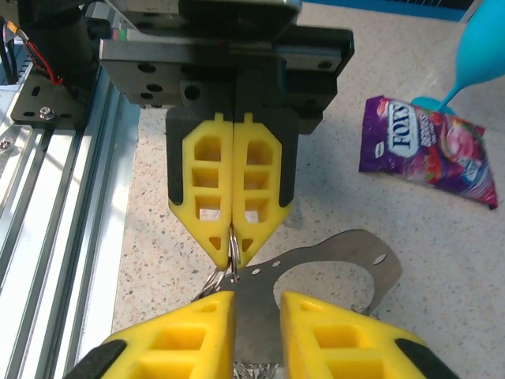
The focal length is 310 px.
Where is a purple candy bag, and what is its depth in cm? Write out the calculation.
Position in the image: (418, 144)
Endpoints: (363, 131), (489, 167)
Size in the image = √((489 - 363)² + (167 - 131)²) = 131 px
Actual size ≈ 15.1 cm
Distance from the camera = focal length · actual size / size in the image = 310 · 15.1 / 131 = 35.7 cm
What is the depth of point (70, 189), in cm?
29.3
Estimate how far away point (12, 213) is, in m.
0.269
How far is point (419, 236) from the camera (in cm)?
32.9
